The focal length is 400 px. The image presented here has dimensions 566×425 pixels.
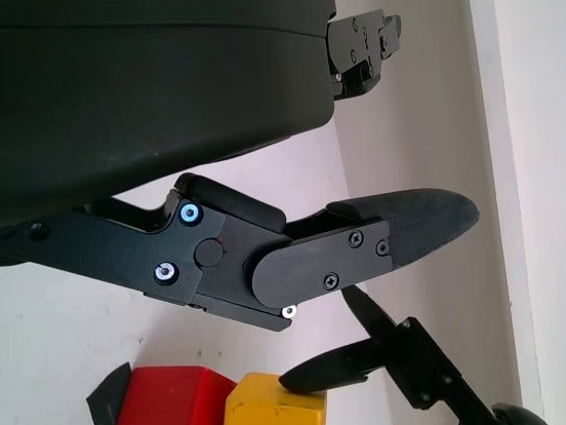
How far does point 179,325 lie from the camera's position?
232mm

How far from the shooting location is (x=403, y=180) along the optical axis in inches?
21.02

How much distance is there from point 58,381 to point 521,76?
21.05 inches

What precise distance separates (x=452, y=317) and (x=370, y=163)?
0.815 feet

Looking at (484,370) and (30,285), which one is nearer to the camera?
(30,285)

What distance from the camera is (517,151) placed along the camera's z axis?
1.603ft

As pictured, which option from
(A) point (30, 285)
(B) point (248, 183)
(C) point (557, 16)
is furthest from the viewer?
(C) point (557, 16)

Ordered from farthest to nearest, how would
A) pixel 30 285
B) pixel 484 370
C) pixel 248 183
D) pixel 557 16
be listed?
pixel 484 370, pixel 557 16, pixel 248 183, pixel 30 285

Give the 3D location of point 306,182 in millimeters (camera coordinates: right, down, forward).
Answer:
(25, -33, 439)

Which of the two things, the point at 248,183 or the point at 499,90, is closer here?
the point at 248,183

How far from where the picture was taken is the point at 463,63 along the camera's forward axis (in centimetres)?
47.3

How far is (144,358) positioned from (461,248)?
0.452 metres

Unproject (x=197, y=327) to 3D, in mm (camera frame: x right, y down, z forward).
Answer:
(-51, 70, 245)

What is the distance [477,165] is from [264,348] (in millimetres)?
361

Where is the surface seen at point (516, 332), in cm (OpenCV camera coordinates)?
(31.5, 16.1, 52.8)

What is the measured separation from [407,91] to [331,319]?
0.297 m

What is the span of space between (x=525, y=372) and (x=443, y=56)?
43.6 cm

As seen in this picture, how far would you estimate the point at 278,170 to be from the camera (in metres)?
0.384

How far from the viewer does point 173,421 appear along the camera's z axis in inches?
6.88

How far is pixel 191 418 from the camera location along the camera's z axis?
0.566 ft

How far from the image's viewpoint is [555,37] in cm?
44.7

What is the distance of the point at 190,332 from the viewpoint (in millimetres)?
239

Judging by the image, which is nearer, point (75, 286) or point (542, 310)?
point (75, 286)
